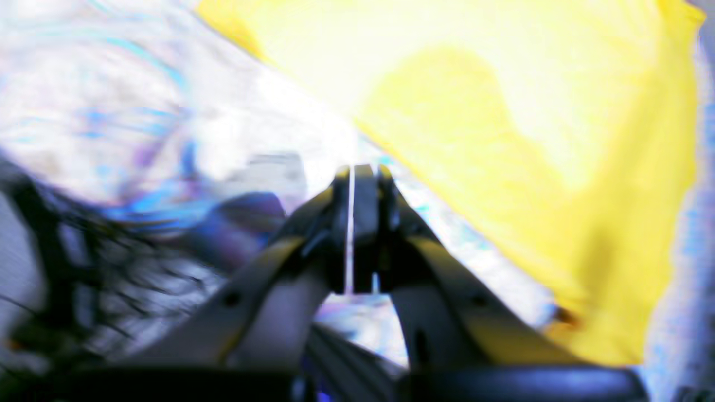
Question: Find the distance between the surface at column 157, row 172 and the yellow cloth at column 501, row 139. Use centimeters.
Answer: 26.4 centimeters.

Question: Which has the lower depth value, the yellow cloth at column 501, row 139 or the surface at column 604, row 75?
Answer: The yellow cloth at column 501, row 139.

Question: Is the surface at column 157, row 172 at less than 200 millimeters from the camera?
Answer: Yes.

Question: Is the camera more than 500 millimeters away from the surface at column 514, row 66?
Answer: No.

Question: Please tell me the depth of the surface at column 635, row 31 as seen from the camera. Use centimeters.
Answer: 39.8 centimeters.

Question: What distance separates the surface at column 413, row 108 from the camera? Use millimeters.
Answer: 224 millimeters.

